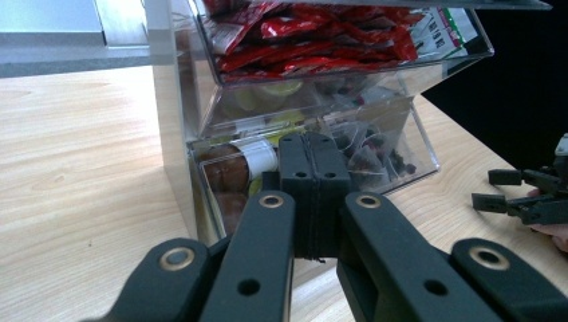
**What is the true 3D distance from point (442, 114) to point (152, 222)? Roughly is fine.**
56 centimeters

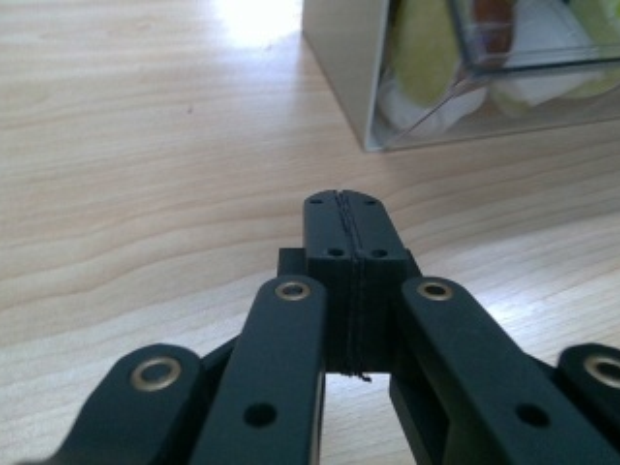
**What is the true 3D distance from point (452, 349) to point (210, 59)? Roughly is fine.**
25 centimeters

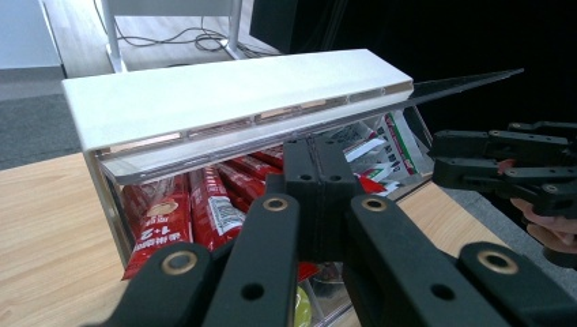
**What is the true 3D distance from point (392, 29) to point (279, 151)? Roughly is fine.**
136 centimeters

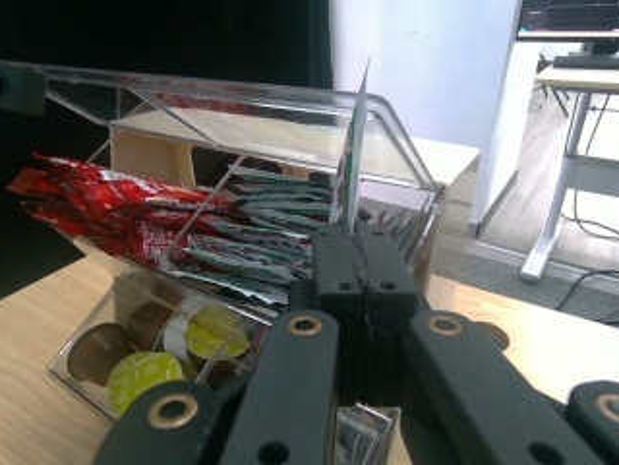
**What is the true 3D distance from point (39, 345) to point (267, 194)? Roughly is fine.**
38 centimeters

